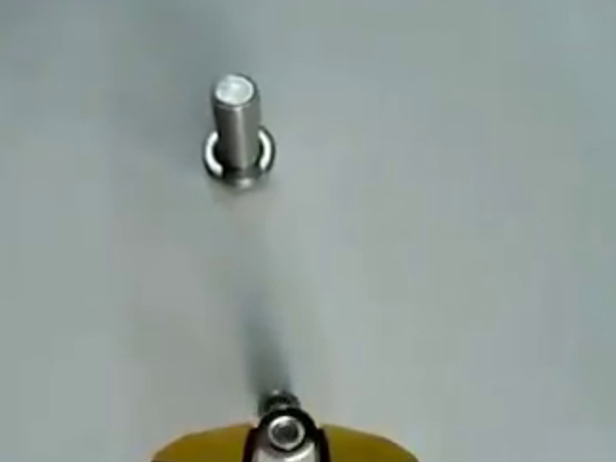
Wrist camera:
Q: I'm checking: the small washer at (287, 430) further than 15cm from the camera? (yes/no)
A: no
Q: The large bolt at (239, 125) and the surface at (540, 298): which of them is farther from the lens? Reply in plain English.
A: Of the pair the large bolt at (239, 125) and the surface at (540, 298), the one farther out is the surface at (540, 298).
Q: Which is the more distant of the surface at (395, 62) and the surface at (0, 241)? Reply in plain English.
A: Out of the surface at (395, 62) and the surface at (0, 241), the one further from the camera is the surface at (395, 62).
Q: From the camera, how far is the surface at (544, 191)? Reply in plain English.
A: Measured from the camera, the surface at (544, 191) is 23.0cm away.
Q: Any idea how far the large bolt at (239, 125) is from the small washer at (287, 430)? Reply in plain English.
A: The distance separating the large bolt at (239, 125) and the small washer at (287, 430) is roughly 11.5cm.
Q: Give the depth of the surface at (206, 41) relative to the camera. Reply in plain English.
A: From where the picture was taken, the surface at (206, 41) is about 23.6cm away.
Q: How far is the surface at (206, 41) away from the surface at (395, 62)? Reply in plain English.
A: The estimated distance from the surface at (395, 62) to the surface at (206, 41) is 12.3cm.
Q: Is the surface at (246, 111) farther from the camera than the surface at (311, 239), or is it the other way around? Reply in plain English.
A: Of the surface at (246, 111) and the surface at (311, 239), the camera is farther from the surface at (311, 239).
